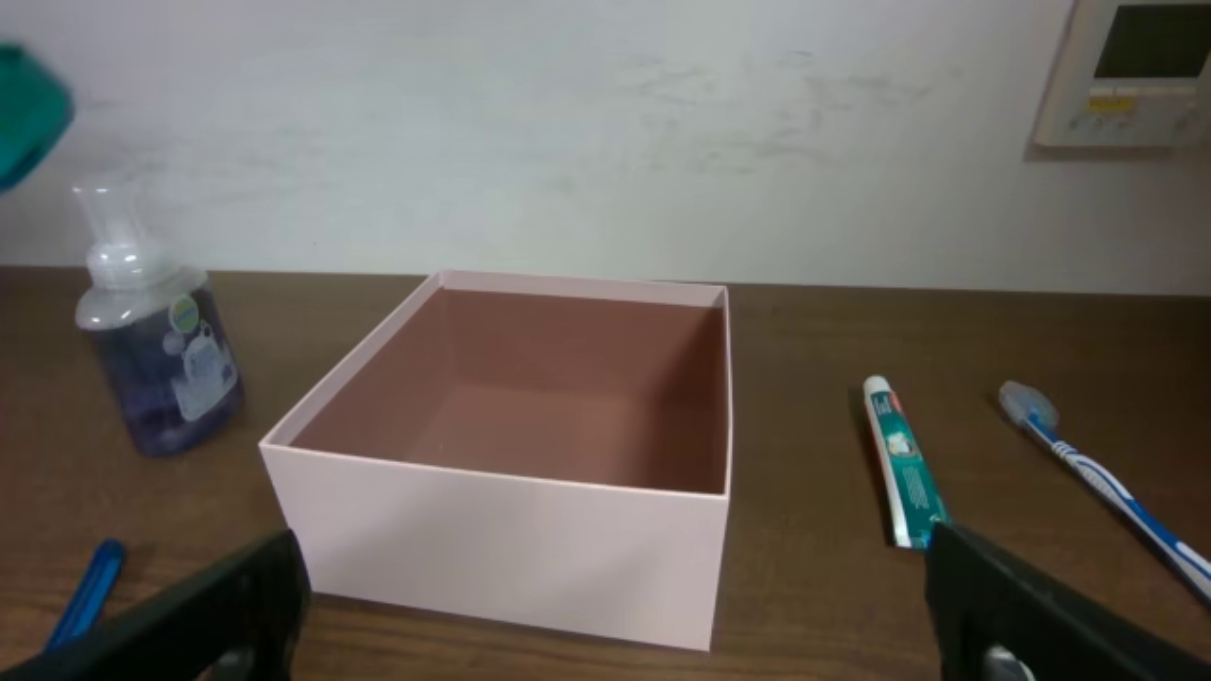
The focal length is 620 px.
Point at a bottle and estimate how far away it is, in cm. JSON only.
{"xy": [144, 311], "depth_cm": 35.6}
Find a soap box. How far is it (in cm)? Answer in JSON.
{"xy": [498, 509], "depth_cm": 23.9}
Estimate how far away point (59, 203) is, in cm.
65.2
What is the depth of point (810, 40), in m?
0.511
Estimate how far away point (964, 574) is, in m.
0.084
